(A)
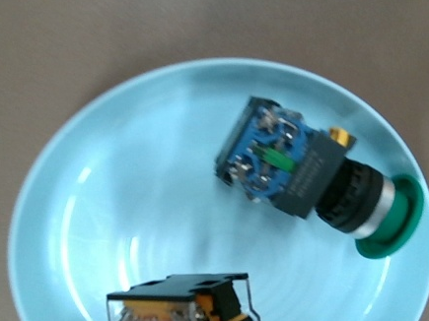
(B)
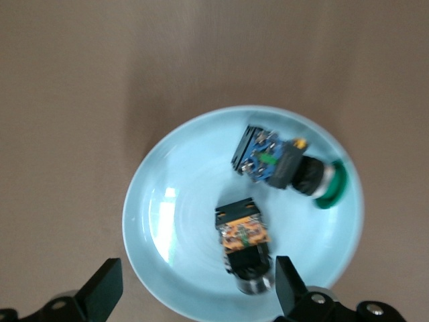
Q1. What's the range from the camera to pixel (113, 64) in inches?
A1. 7.2in

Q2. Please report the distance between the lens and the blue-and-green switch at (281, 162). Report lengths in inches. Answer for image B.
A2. 6.8in

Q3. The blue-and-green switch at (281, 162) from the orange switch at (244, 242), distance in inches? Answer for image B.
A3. 2.7in

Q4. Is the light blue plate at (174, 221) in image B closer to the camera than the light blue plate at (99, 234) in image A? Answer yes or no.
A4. no

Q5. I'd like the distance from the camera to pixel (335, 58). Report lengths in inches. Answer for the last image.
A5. 7.5in

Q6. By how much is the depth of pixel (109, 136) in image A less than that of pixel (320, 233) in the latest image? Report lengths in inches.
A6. 2.4in

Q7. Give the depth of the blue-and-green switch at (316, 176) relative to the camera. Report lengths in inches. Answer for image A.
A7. 5.5in

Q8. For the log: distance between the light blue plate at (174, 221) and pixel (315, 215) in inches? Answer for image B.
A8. 4.7in

